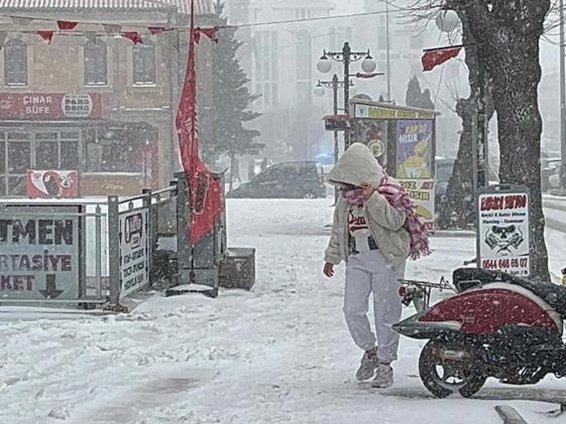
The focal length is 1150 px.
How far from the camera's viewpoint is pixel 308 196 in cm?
4415

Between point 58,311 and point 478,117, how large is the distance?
6.38 m

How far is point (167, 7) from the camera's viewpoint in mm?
47650

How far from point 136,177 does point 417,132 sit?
23984mm

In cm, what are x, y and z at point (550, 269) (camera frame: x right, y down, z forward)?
(426, 92, 1823)

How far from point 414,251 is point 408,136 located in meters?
15.2

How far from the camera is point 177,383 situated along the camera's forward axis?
28.4 feet

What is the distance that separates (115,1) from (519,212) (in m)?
38.4

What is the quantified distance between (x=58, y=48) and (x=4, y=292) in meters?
37.5

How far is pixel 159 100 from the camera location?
159ft

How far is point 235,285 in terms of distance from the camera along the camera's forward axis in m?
14.3

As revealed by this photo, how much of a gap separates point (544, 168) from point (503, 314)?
5577cm

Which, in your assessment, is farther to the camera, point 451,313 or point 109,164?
point 109,164

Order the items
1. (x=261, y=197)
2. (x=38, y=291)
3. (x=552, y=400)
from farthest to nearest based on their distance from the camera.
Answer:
(x=261, y=197) > (x=38, y=291) > (x=552, y=400)

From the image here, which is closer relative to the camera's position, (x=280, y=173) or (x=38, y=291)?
(x=38, y=291)

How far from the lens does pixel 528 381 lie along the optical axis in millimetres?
7590

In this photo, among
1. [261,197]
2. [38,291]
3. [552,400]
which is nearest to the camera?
[552,400]

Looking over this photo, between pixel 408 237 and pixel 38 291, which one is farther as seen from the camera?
pixel 38 291

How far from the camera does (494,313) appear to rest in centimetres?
761

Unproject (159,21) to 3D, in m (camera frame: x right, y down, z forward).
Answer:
(-5.08, -7.88, 47.88)

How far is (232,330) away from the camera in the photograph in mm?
11139

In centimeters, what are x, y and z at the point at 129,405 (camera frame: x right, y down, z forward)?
(-104, 131, 785)

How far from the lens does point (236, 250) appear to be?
15100 millimetres
